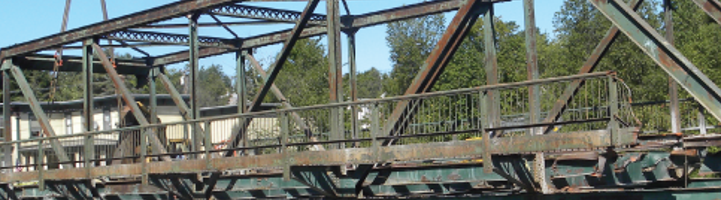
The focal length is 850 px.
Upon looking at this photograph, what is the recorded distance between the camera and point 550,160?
11142 millimetres

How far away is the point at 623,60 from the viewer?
42.4 m

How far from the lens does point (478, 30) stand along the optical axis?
227ft

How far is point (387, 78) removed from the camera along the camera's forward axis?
71466 mm

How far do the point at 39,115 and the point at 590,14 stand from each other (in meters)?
41.4

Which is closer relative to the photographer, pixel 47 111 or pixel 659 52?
pixel 659 52

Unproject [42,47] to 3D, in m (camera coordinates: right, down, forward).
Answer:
(-7.58, -1.26, 21.28)

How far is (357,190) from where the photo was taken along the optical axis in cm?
1322

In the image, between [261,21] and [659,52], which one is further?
[261,21]

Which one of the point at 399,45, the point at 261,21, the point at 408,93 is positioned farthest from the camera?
the point at 399,45

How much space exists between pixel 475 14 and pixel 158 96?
2208cm

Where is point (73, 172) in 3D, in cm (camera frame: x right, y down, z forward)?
(-564, 144, 1746)

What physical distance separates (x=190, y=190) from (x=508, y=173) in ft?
24.3

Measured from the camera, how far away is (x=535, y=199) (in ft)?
38.2

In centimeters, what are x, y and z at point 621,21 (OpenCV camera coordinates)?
(322, -97, 1028)

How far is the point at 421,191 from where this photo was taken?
42.9ft

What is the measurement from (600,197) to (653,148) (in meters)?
1.61

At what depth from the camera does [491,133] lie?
431 inches

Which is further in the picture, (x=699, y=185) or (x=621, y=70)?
(x=621, y=70)

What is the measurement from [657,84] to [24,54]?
92.1ft

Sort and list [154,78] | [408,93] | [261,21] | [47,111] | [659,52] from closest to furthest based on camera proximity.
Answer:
1. [659,52]
2. [408,93]
3. [261,21]
4. [154,78]
5. [47,111]

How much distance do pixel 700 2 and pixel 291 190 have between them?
23.9 feet

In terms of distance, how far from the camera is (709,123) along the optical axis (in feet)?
99.6
